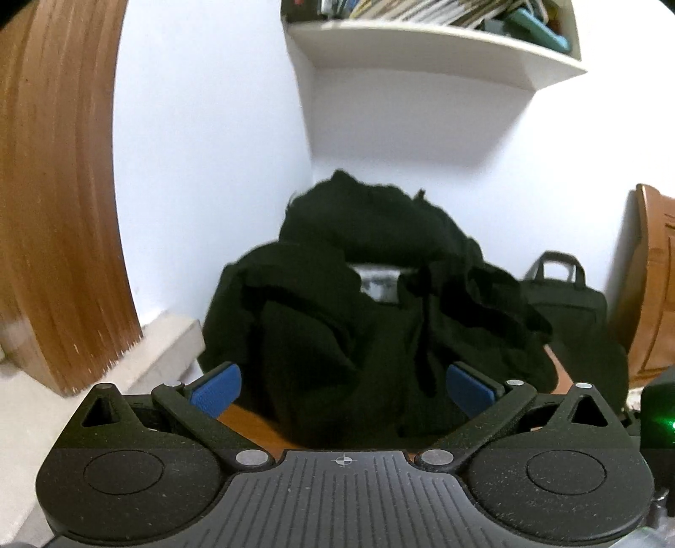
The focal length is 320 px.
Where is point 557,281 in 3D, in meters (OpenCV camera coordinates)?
(0.577, -0.020, 0.742)

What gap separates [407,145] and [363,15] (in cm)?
33.5

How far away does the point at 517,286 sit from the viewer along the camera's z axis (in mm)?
410

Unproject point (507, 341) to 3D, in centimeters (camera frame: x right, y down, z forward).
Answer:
(18.5, 6.1, 33.4)

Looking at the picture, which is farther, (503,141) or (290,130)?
(503,141)

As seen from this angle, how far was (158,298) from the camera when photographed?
221 millimetres

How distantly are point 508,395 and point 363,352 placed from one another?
214mm

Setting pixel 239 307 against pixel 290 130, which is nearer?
pixel 239 307

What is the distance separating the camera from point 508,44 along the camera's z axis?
1.212 ft

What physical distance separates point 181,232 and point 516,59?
62.4 centimetres

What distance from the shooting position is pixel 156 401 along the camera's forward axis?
79 millimetres

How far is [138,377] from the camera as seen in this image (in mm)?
148

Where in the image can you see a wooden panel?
[55,190]

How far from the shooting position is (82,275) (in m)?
0.129

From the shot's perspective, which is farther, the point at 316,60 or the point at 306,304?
the point at 316,60

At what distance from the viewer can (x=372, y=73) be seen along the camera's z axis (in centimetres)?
60.8

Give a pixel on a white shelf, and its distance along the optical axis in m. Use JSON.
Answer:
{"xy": [421, 47], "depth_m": 0.452}

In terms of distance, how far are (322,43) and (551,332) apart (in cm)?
61.1

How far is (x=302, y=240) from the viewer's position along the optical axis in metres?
0.518
